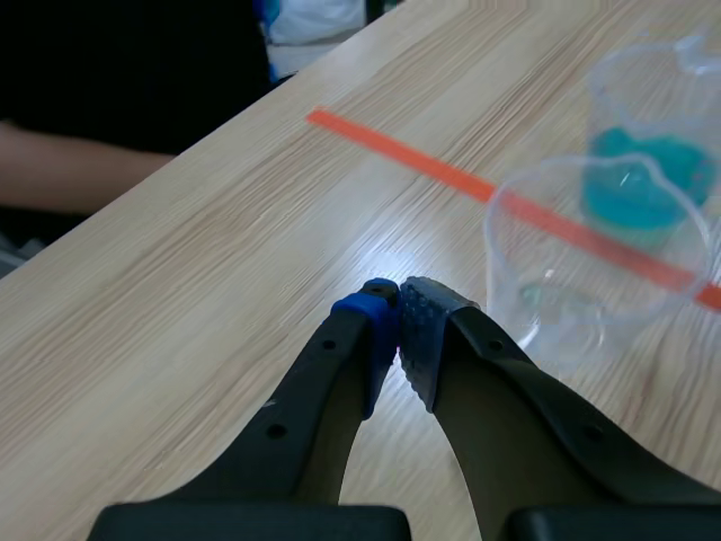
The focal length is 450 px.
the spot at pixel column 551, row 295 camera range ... 28 centimeters
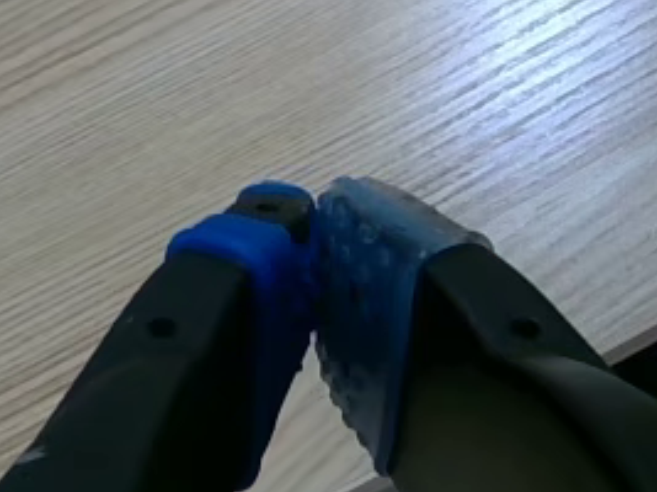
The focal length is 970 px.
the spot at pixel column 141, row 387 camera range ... 8 centimeters
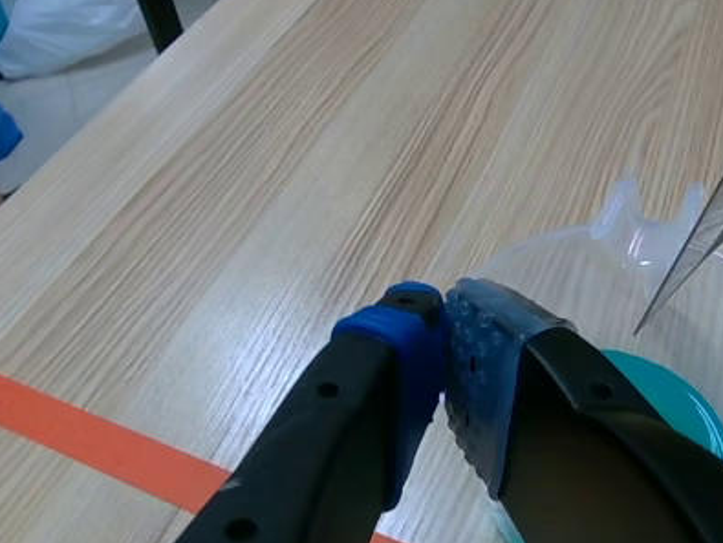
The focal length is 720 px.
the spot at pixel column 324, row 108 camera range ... 43 centimeters
